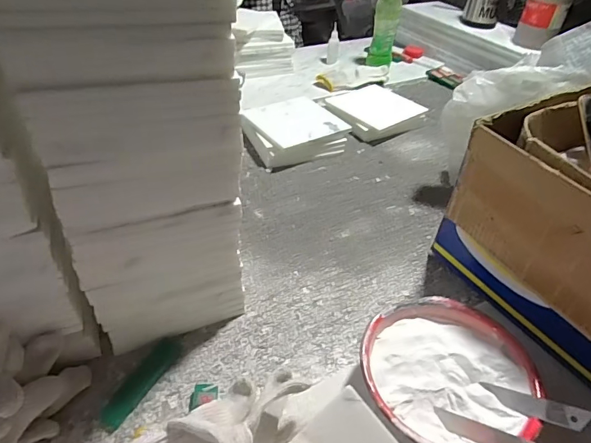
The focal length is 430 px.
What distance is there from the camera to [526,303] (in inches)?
19.36

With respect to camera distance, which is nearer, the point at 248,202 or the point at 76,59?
the point at 76,59

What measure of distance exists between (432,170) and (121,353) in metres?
0.592

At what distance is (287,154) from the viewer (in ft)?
2.478

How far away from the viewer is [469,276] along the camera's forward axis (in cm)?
55.4

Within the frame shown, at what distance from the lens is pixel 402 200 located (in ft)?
2.356

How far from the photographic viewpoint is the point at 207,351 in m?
0.488

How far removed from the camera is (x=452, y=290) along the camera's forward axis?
56.7cm

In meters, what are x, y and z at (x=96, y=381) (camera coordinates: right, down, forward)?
(-0.207, 0.166, 0.449)

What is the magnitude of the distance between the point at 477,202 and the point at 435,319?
145 mm

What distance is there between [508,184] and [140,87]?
37.2cm

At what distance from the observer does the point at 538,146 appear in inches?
17.86

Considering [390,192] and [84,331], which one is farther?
[390,192]

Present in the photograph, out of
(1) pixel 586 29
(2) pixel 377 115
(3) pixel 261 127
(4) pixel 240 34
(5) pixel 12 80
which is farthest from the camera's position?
(4) pixel 240 34

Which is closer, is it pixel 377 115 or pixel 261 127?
pixel 261 127

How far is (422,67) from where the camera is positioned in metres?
1.140

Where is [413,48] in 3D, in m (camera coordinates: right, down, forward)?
(0.330, -0.484, 1.206)

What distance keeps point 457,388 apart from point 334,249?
0.836ft

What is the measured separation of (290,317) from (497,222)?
0.868 feet

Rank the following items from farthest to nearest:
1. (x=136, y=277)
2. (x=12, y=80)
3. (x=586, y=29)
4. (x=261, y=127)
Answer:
1. (x=261, y=127)
2. (x=586, y=29)
3. (x=136, y=277)
4. (x=12, y=80)

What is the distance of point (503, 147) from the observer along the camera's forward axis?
449 millimetres

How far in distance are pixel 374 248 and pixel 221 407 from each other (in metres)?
0.316

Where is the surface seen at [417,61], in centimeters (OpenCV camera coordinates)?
(33.1, -43.3, 116.8)
